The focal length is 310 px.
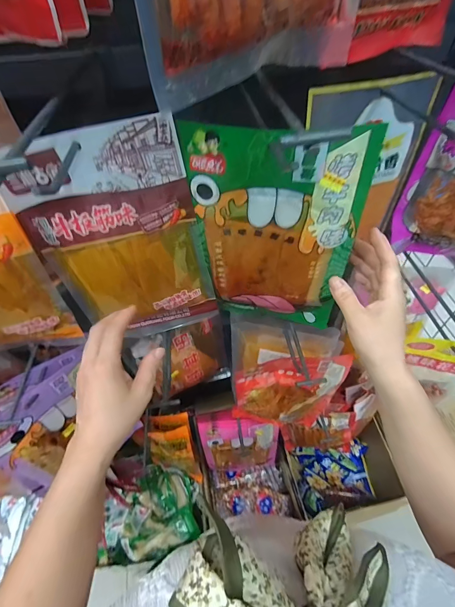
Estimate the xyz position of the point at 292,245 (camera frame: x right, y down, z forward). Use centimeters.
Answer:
(7.0, -6.3, 33.5)

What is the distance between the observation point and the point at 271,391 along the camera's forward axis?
1.801ft

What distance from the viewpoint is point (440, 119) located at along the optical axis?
1.244ft

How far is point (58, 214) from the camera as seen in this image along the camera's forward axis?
31.0 centimetres

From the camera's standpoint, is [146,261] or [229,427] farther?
[229,427]

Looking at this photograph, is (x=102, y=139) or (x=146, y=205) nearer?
(x=102, y=139)

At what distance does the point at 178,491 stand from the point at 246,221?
2.858ft

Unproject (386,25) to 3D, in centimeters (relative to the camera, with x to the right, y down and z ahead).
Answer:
(15.8, -27.6, 30.7)

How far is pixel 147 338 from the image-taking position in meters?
0.523

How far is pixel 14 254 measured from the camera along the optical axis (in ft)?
1.015

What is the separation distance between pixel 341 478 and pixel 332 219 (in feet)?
3.156

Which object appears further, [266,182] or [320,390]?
[320,390]

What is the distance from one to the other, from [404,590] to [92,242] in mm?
381

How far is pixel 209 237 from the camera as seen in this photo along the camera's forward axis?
349 mm

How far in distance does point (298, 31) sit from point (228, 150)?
0.096 meters

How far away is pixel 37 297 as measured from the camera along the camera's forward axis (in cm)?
36.5

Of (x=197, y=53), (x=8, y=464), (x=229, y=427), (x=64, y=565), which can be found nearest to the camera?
(x=197, y=53)

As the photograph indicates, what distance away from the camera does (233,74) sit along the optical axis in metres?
0.187

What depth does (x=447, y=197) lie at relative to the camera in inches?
17.22

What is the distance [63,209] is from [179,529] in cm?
91.2

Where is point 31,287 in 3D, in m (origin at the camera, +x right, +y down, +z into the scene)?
(-0.222, -0.018, 0.351)

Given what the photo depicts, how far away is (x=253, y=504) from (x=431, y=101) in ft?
3.041

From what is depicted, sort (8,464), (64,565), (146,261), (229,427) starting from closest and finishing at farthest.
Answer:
(64,565) → (146,261) → (8,464) → (229,427)
